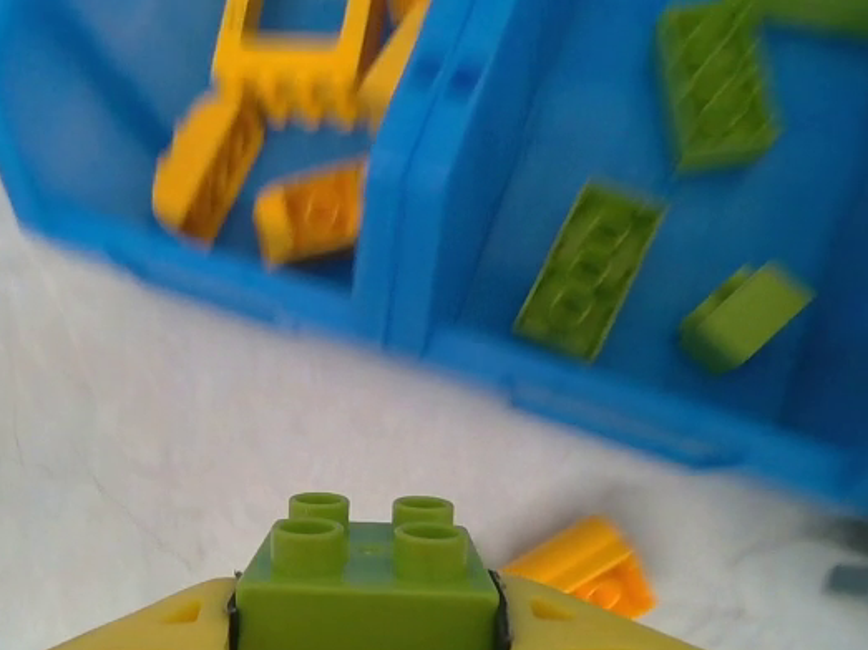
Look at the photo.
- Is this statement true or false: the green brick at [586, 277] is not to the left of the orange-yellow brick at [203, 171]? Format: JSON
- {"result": "true"}
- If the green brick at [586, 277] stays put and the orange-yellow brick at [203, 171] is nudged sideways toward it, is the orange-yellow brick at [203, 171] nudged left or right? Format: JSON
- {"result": "right"}
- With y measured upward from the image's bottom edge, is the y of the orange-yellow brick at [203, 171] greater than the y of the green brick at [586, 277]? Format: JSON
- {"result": "yes"}
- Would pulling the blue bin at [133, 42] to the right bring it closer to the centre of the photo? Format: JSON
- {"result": "yes"}
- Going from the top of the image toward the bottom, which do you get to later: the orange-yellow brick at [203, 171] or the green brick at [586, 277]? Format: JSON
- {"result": "the green brick"}
